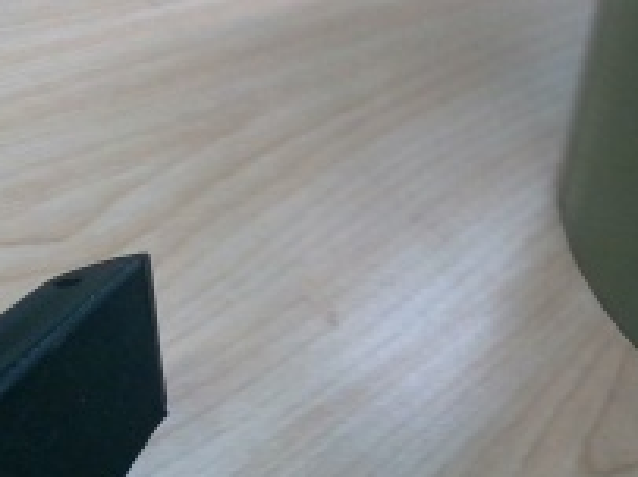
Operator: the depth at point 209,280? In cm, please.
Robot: About 15.9 centimetres
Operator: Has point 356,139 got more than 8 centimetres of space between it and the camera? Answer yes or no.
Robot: Yes
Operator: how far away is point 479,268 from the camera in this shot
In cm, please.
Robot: About 16.2 centimetres
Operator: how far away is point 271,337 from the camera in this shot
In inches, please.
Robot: About 5.8 inches
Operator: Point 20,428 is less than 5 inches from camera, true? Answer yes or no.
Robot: Yes
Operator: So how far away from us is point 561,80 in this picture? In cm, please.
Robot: About 22.1 centimetres
